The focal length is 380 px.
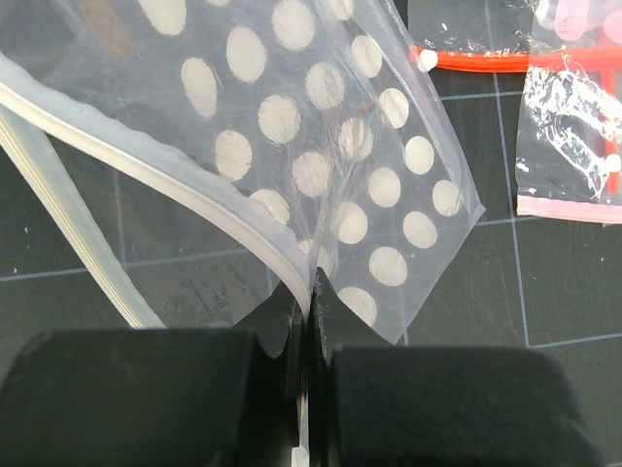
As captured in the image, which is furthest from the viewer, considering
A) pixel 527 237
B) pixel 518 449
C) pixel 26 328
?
pixel 527 237

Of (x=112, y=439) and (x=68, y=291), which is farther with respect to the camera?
(x=68, y=291)

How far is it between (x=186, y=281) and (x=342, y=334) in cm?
24.0

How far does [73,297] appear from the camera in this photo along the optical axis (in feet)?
0.94

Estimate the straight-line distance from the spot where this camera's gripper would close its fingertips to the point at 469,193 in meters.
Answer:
0.22

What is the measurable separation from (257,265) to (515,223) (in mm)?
219

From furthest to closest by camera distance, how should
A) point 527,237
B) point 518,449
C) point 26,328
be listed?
point 527,237 > point 26,328 > point 518,449

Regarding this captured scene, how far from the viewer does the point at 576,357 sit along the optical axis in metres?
0.32

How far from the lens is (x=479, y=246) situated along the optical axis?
0.32 m

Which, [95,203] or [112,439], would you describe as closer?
[112,439]

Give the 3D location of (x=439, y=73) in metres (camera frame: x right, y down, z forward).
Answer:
(0.107, -0.134, 0.318)

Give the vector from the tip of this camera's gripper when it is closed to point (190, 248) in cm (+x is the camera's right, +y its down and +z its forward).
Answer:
(-9.4, -0.6, 15.1)

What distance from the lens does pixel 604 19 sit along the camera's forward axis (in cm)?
31.2

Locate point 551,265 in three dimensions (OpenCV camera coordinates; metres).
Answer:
(0.204, 0.027, 0.321)

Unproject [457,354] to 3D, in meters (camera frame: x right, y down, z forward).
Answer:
(0.013, 0.011, 0.034)

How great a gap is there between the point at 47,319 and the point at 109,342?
1.024 ft

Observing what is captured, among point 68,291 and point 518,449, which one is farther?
point 68,291

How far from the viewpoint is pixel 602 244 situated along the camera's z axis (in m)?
0.33

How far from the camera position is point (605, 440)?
12.65 inches

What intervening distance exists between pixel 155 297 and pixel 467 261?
253 millimetres

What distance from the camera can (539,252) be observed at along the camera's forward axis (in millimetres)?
321

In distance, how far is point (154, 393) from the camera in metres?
0.03

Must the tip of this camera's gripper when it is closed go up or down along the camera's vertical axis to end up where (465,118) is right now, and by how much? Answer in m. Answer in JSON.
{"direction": "up", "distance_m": 0.114}

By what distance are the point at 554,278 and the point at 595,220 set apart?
0.06 meters

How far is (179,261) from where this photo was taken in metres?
0.30

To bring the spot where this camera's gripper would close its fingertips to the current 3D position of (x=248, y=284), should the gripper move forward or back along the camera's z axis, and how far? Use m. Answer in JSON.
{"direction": "forward", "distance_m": 0.152}

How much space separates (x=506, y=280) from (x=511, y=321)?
34 millimetres
